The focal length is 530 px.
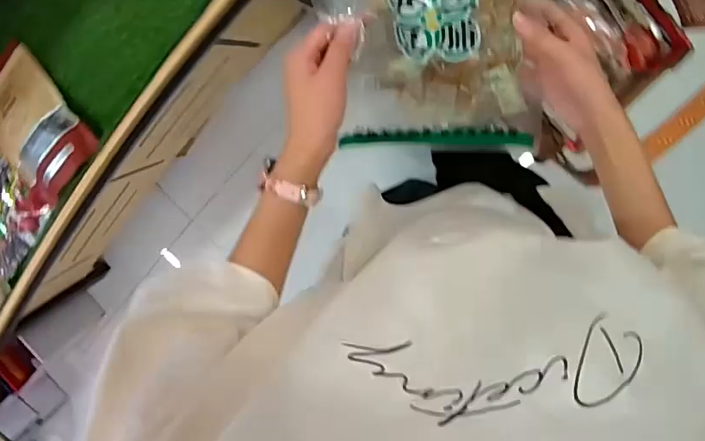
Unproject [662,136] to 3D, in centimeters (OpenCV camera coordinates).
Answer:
(49.4, -13.1, 72.6)

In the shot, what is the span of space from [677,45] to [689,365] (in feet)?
2.455

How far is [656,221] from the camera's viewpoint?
40.3 cm

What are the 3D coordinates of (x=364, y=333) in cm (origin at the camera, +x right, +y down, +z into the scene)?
(0.7, 6.7, 30.8)

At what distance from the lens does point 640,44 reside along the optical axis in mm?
825

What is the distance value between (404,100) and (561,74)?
0.504 ft

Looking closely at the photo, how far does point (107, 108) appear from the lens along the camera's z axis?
83.1cm

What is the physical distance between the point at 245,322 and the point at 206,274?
0.219 feet

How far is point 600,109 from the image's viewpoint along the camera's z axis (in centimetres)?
41.1

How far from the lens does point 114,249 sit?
165.6 cm

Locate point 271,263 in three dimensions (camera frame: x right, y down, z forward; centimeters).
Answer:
(-7.0, 3.7, 45.1)

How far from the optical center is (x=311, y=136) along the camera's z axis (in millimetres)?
440

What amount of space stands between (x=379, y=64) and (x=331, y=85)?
2.76 inches

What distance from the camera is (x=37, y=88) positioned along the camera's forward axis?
797 mm

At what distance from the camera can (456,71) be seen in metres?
0.458

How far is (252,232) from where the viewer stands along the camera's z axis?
442mm
